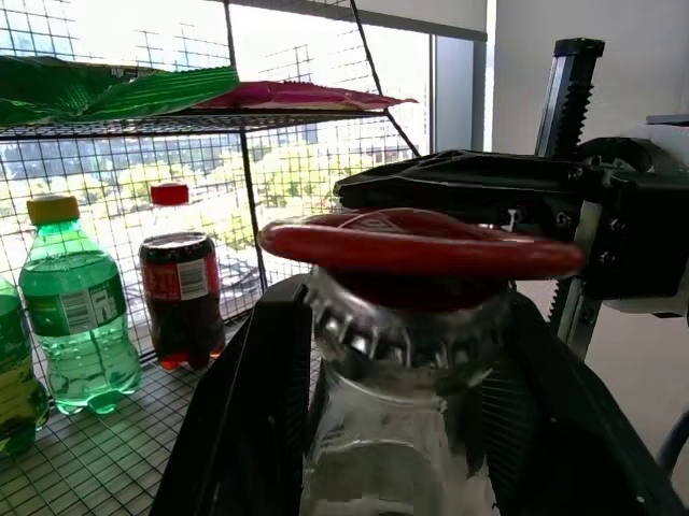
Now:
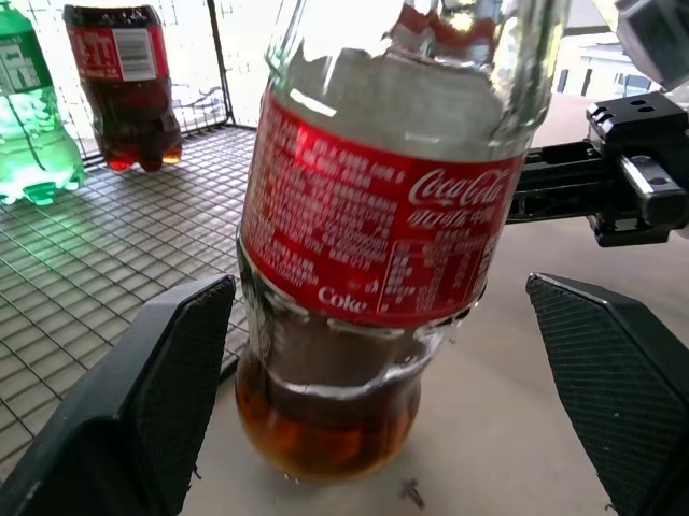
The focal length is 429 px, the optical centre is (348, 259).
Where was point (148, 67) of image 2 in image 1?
[202, 287]
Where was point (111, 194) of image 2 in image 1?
[164, 397]
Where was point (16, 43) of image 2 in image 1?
[104, 288]
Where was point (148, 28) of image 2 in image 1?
[204, 258]
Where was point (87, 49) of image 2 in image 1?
[155, 278]
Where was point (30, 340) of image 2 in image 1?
out of view
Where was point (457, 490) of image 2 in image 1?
out of view
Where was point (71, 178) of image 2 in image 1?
[131, 385]
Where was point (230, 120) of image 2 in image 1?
hidden
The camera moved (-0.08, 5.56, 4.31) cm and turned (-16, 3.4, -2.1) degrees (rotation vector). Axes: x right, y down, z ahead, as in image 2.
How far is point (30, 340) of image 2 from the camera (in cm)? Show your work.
Match in image 1: out of view, so can't triangulate
Estimated depth: about 17.6 cm
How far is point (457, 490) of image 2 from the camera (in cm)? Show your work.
Match in image 1: out of view, so can't triangulate
Estimated depth: about 12.6 cm
